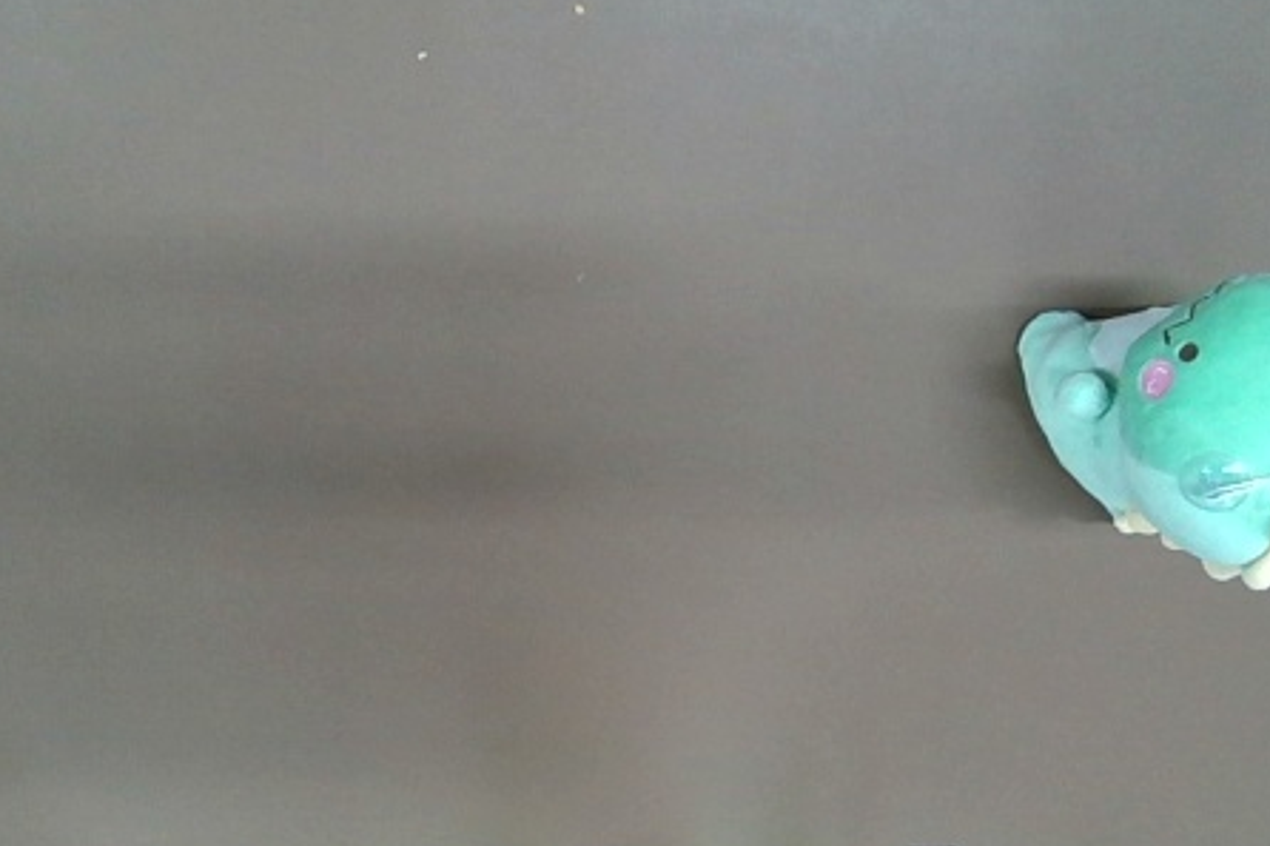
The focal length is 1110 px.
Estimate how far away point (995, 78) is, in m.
0.557
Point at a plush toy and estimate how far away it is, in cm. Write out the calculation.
Position in the image: (1214, 417)
Edges: (1189, 303), (1239, 577)
Size in the image = sqrt((1239 - 1189)**2 + (577 - 303)**2) = 279 px
True size ~ 12.0 cm
Depth = focal length * true size / size in the image = 1110 * 12.0 / 279 = 47.7 cm
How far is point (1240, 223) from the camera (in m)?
0.580
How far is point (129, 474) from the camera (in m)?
0.629
